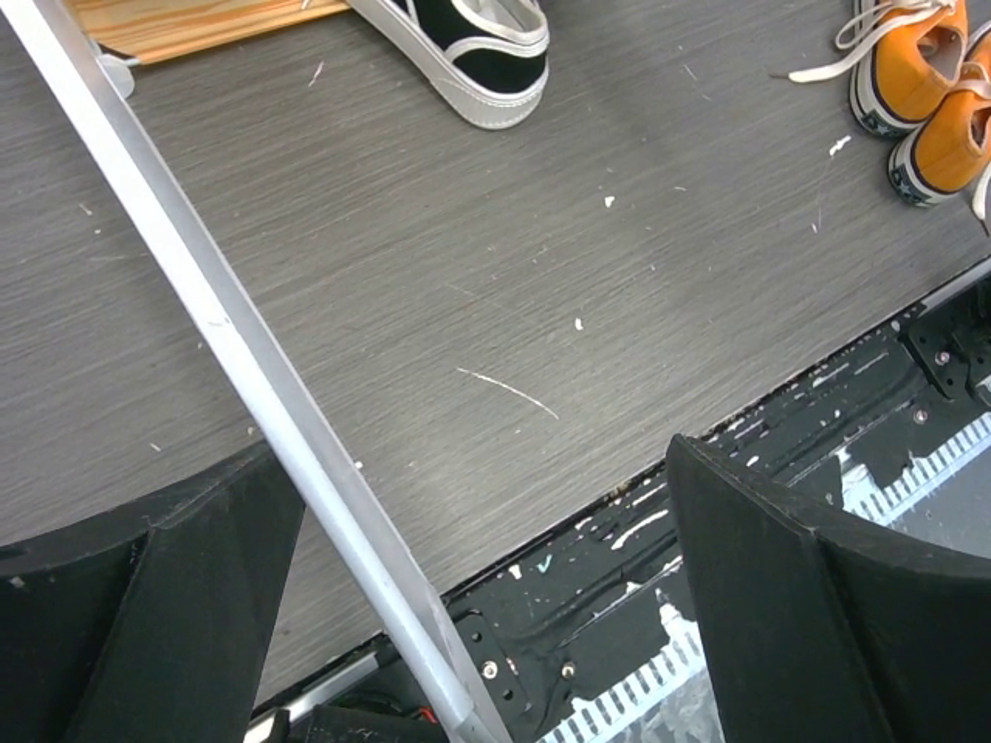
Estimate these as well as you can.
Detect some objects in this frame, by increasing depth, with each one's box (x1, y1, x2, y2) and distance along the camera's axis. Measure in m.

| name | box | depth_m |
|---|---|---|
| black and white sneaker | [350, 0, 548, 130] | 0.412 |
| orange sneaker | [889, 22, 991, 235] | 0.495 |
| orange sneaker | [788, 0, 968, 138] | 0.506 |

